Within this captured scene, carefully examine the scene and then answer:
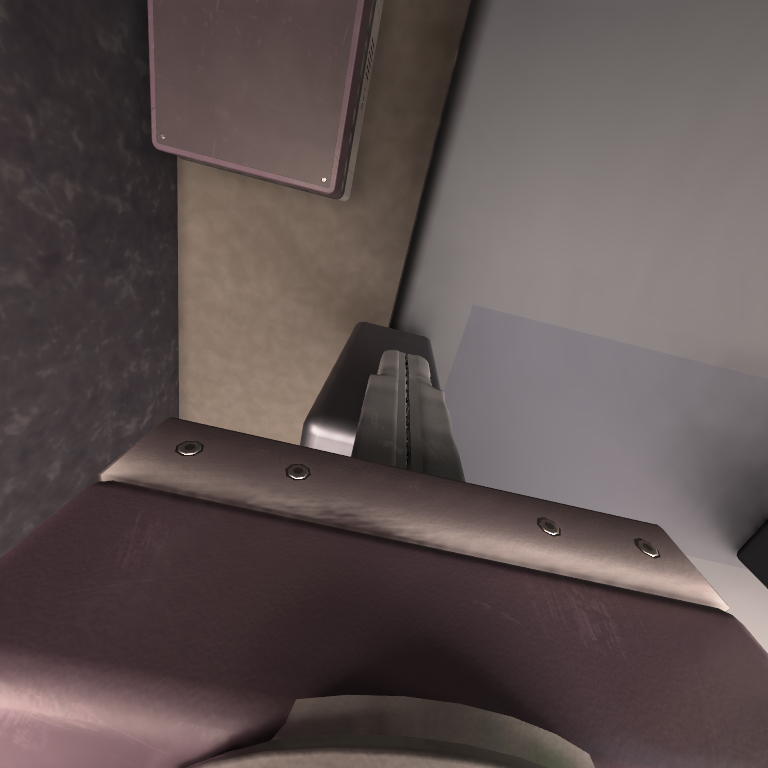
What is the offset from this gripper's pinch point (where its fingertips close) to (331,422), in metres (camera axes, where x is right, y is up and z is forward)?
(-0.032, -0.022, -0.032)

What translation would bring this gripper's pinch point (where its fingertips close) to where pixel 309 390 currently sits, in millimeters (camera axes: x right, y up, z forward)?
(-265, -28, 1034)

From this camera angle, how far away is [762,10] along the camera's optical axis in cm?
22.0

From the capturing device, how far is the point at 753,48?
22.7 cm

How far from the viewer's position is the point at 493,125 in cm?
25.2

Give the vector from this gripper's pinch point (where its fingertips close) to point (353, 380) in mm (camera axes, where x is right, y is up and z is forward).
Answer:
(-26, -3, 8)

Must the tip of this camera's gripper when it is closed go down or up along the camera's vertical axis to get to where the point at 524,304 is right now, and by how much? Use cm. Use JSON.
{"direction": "up", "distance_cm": 6.2}

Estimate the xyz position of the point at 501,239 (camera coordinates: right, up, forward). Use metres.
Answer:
(0.093, 0.115, 0.281)

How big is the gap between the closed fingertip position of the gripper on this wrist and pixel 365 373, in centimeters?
2.9

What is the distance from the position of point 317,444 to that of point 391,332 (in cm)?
16.1

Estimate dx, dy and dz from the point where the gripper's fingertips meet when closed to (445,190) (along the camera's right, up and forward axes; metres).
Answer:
(0.038, 0.142, 0.084)

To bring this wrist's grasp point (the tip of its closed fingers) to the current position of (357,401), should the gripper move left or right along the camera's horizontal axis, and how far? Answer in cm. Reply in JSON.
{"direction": "left", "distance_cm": 2.2}

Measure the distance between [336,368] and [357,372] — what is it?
0.01 meters

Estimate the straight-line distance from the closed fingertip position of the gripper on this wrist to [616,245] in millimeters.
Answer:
222

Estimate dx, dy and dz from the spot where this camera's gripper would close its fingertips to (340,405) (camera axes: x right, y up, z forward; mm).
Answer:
(-29, -15, -20)

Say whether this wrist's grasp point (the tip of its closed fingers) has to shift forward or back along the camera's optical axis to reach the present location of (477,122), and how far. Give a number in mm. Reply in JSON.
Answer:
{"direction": "forward", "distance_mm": 66}

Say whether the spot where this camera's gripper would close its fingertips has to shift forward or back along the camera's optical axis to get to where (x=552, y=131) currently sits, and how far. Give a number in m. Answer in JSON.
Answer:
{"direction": "forward", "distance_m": 0.065}

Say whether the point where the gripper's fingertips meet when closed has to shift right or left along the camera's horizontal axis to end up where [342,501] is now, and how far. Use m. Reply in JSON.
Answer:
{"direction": "left", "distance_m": 0.016}

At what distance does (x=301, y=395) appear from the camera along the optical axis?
48.41 inches
